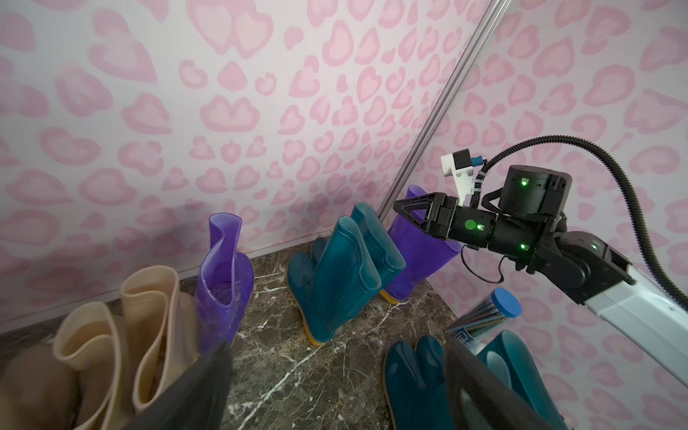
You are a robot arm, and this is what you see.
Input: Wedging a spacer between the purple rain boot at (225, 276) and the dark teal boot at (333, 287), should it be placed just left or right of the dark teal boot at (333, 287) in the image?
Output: left
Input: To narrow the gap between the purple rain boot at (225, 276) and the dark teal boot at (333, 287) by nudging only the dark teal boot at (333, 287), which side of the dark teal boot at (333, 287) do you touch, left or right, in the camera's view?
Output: right
